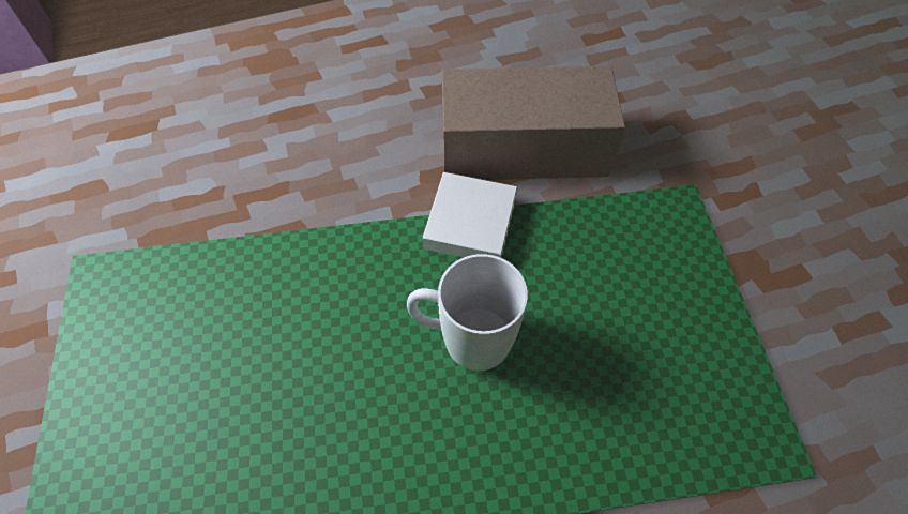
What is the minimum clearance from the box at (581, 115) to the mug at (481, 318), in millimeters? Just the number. 162
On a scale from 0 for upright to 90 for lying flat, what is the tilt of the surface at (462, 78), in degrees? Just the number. 90
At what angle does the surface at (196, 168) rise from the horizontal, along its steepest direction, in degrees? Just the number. 0
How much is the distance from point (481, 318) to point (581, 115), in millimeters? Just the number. 242
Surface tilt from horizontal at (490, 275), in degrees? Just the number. 89
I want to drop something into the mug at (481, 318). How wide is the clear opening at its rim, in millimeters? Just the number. 73
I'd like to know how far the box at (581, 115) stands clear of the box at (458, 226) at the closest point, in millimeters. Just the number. 7
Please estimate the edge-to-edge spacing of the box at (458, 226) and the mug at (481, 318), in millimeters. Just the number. 53
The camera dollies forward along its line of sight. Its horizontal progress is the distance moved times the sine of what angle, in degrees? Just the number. 31
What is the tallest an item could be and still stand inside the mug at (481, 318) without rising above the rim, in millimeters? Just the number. 96
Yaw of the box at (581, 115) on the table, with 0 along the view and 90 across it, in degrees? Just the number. 88
